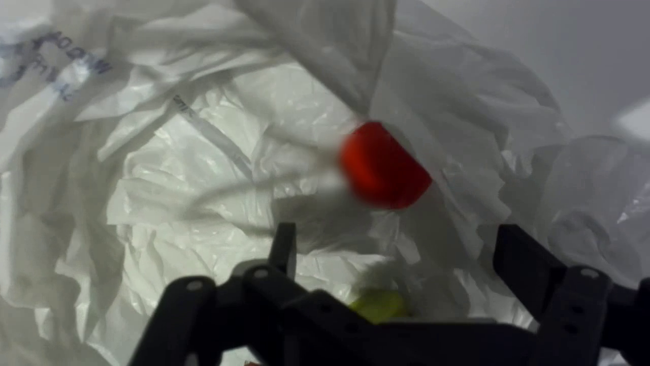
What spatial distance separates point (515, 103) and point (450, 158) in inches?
1.50

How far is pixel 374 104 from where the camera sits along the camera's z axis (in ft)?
0.59

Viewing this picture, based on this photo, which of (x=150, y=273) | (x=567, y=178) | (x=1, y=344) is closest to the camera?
(x=1, y=344)

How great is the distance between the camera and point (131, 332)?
0.675 ft

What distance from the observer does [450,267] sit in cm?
20.8

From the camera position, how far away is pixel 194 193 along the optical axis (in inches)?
7.67

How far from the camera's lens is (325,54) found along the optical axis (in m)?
0.17

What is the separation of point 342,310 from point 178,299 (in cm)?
4.5

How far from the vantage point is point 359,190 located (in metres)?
0.19

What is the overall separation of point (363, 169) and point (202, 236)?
0.10 metres

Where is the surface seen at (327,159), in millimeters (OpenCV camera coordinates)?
(1, -13, 188)

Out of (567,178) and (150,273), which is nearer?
(567,178)

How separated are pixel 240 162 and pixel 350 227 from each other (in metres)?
0.07

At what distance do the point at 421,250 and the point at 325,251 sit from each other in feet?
0.18

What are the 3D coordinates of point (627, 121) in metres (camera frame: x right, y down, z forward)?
(0.162, -0.034, 0.200)

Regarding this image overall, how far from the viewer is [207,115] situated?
0.598ft

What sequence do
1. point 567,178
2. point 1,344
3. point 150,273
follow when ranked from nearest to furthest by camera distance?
point 1,344
point 567,178
point 150,273

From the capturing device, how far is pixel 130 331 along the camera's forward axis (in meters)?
0.21

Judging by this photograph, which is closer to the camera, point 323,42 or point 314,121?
point 323,42

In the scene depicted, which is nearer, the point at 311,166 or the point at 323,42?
the point at 323,42

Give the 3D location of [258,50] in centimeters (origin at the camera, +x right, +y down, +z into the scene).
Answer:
(-3.0, -6.0, 16.4)

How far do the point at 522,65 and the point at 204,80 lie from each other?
156 millimetres

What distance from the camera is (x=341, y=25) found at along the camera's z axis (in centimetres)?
16.1
